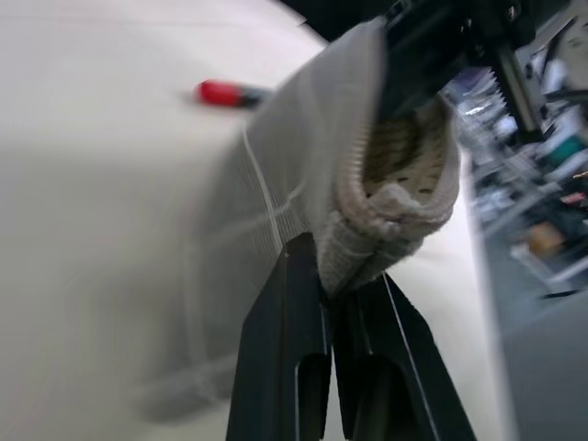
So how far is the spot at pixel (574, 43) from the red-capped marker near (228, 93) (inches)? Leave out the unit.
9.0
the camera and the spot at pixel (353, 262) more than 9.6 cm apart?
Nope.
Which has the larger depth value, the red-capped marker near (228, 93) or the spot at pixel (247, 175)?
red-capped marker near (228, 93)
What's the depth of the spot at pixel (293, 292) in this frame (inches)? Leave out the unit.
2.6
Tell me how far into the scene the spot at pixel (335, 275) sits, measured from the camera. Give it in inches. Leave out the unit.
2.5
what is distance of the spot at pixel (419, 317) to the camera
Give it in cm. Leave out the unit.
6.5
